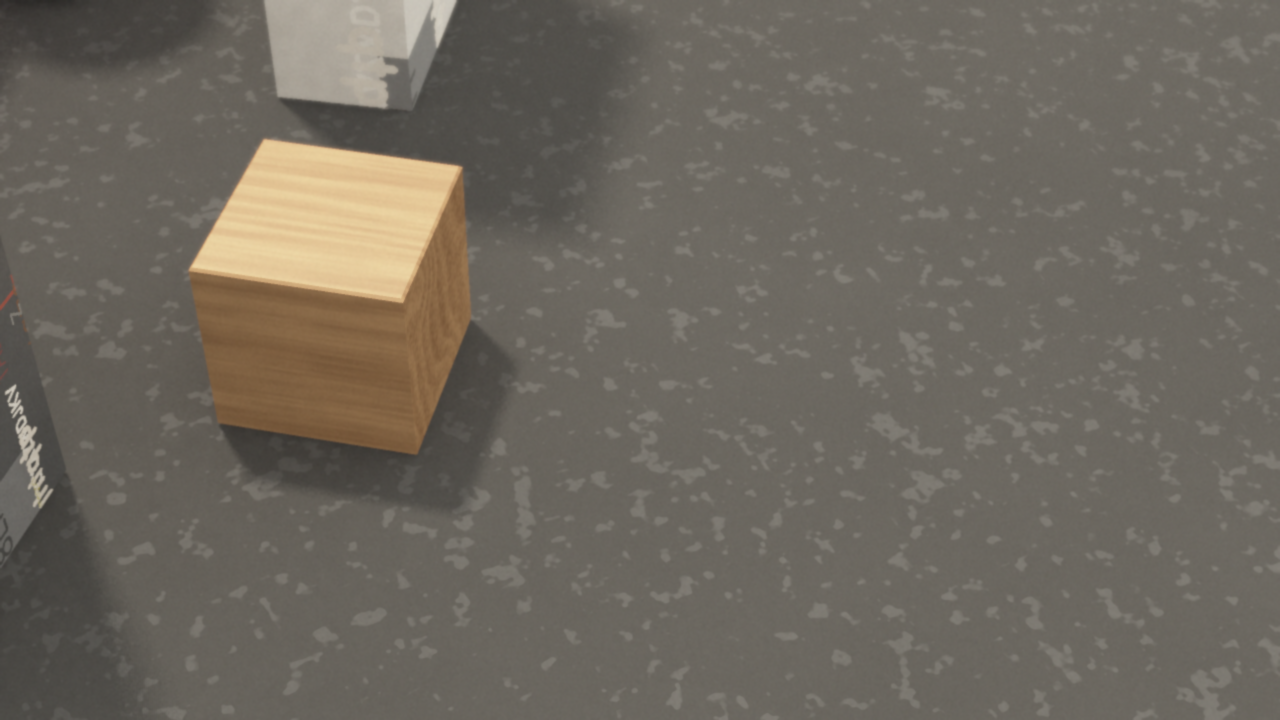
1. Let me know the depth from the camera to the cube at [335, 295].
Roughly 14.9 inches.
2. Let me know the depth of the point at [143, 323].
Roughly 17.2 inches.
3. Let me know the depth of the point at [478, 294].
Roughly 17.5 inches.
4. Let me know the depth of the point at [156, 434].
Roughly 16.2 inches.
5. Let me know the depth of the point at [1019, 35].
Roughly 20.8 inches.
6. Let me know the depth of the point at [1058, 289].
Roughly 17.7 inches.
